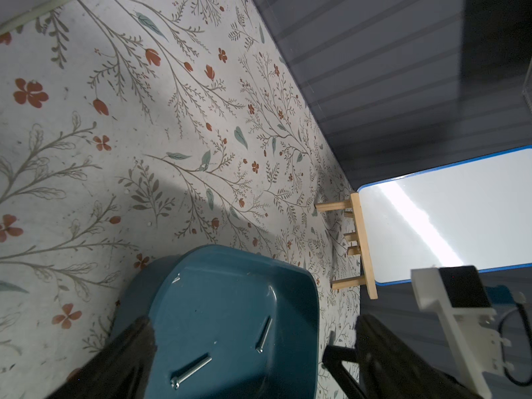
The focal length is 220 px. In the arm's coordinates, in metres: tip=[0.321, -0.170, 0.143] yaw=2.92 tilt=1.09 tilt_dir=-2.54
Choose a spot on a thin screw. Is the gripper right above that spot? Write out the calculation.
Thin screw: pixel (176, 380)
Spot straight below the gripper: (126, 296)
Offset right in the picture ~ 0.051 m
Offset up in the picture ~ -0.068 m
Picture right, in the arm's axes = (cos(yaw), sin(yaw)) = (cos(2.92), sin(2.92)) = (-0.976, 0.220)
Picture up, in the arm's axes = (-sin(yaw), cos(yaw)) = (-0.220, -0.976)
Move = offset right * picture right + offset up * picture up = 0.051 * (-0.976, 0.220) + (-0.068) * (-0.220, -0.976) = (-0.035, 0.078) m
New position = tip + move = (0.321, -0.170) + (-0.035, 0.078) = (0.286, -0.092) m
Length of the move = sqrt((-0.035)**2 + 0.078**2) = 0.085 m
Lined up (within 0.02 m)? 0.085 >= 0.02, so no
